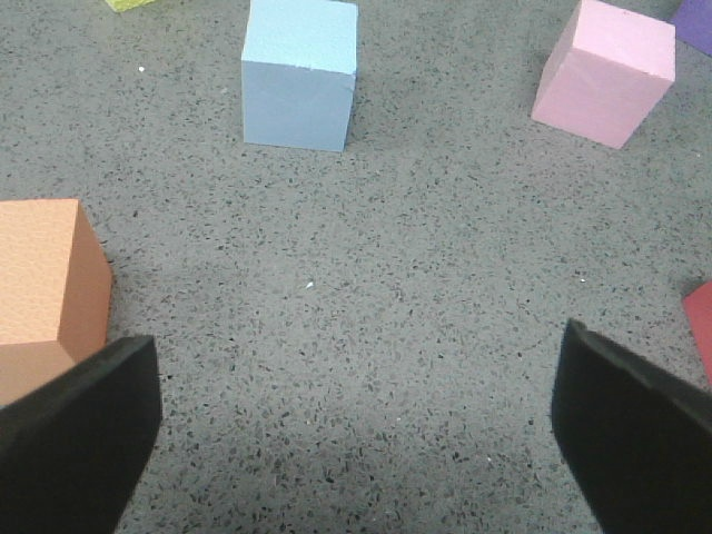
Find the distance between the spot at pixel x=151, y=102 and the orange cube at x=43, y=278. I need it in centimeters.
approx. 16.7 centimeters
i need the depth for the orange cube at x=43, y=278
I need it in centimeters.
approx. 19.5 centimeters
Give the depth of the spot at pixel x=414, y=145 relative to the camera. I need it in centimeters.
approx. 34.3 centimeters
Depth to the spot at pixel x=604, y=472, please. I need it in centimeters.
approx. 8.4 centimeters
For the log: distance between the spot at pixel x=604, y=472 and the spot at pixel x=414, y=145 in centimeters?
approx. 27.6 centimeters
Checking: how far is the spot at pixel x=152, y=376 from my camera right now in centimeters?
approx. 9.4 centimeters
